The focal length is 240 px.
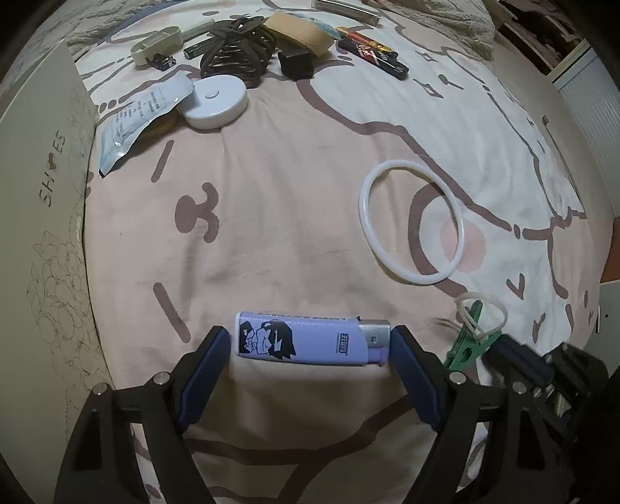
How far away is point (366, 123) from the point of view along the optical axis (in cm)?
15.7

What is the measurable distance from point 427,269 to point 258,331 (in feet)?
0.34

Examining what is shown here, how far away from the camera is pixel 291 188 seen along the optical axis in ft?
0.45

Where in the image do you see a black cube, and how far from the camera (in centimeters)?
[295,63], 15.3 centimeters

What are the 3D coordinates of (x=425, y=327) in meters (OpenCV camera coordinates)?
(0.068, 0.043, 0.123)

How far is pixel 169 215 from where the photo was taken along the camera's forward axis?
0.408 ft

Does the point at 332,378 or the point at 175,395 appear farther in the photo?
the point at 332,378

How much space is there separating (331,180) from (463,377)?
4.87 inches

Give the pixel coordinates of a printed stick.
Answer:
(369,51)

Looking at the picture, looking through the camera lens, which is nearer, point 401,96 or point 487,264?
point 487,264

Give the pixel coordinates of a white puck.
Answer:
[216, 100]

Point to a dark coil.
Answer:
[235, 50]

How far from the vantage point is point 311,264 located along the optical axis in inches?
4.97

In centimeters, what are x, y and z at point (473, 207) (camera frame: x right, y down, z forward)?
(12.7, -3.7, 15.4)

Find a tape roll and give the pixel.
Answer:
[302, 32]

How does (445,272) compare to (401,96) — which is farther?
(401,96)

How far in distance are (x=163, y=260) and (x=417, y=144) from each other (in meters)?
0.19

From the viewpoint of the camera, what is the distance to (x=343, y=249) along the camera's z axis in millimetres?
130

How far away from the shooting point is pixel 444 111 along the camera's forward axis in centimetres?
17.9

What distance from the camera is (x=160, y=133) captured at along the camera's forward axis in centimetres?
13.8

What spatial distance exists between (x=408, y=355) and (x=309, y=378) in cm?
5.3

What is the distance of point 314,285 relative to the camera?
4.88 inches

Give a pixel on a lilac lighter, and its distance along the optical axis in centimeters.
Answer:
(309, 341), 10.8 centimeters
